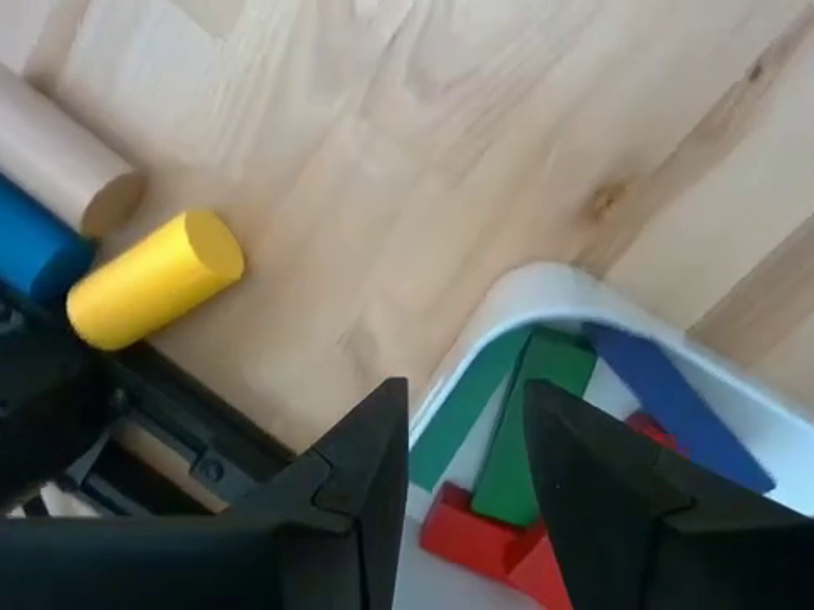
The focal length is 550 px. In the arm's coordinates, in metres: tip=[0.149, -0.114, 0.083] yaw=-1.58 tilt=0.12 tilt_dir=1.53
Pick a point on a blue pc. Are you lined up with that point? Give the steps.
Blue pc: pixel (652, 399)
Going straight down, the gripper lands at: (469, 274)
Gap right in the image ≈ 0.058 m
Gap up in the image ≈ -0.028 m
Image right, in the arm's axes = (cos(yaw), sin(yaw)) = (cos(-1.58), sin(-1.58)) = (-0.009, -1.000)
Image up, in the arm's axes = (-sin(yaw), cos(yaw)) = (1.000, -0.009)
Move = gap right * image right + gap up * image up = 0.058 * (-0.009, -1.000) + (-0.028) * (1.000, -0.009) = (-0.029, -0.058) m
Target = tip + move = (0.149, -0.114) + (-0.029, -0.058) = (0.120, -0.172) m
Length of the move = sqrt((-0.029)^2 + (-0.058)^2) = 0.065 m
Lined up (within 0.02 m)? 0.065 >= 0.02, so no
